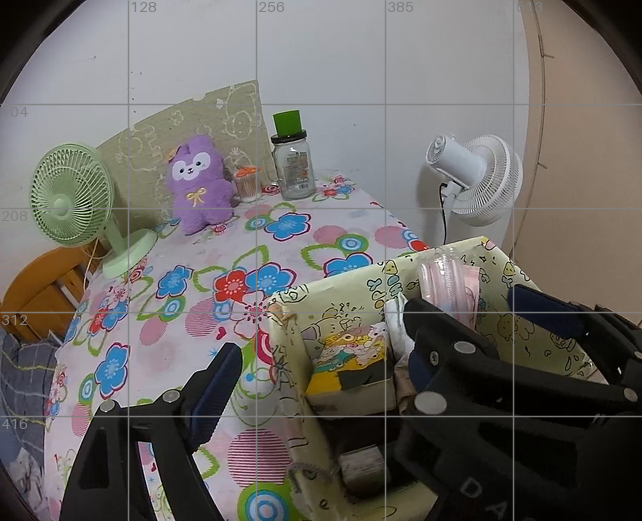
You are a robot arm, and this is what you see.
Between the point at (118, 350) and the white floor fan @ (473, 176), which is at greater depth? the white floor fan @ (473, 176)
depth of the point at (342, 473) approximately 11.2 cm
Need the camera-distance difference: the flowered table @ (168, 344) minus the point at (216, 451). approximately 9.5 cm
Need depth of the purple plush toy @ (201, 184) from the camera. approximately 43.4 cm
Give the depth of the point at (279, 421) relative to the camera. approximately 19.3 cm
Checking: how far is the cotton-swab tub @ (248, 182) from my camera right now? approximately 50.5 cm
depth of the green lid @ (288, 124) approximately 40.4 cm
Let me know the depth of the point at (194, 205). approximately 43.8 cm
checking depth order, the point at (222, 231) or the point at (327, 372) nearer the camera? the point at (327, 372)
